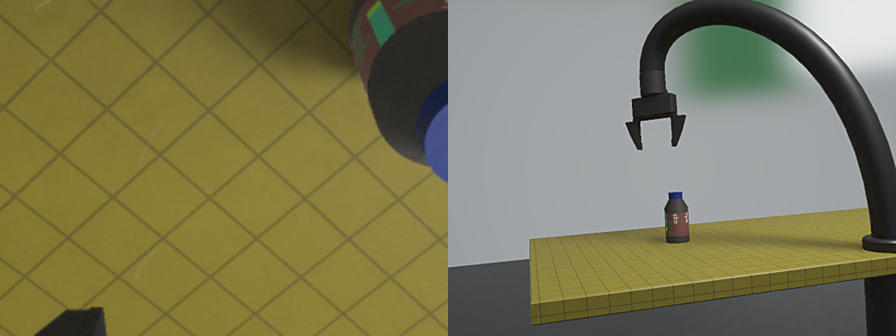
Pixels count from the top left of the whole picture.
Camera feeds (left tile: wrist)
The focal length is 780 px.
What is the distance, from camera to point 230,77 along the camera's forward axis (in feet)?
1.042

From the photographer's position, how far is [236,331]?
0.378 meters

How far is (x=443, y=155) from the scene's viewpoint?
0.702ft

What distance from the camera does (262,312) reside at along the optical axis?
37.3cm

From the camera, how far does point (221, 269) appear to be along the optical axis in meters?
0.362

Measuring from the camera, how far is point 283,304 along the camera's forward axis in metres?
0.370

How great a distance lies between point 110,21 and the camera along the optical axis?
309mm

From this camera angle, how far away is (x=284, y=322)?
0.375m

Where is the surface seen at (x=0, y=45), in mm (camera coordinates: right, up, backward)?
(-87, 48, -315)

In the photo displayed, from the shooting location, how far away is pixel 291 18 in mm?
305
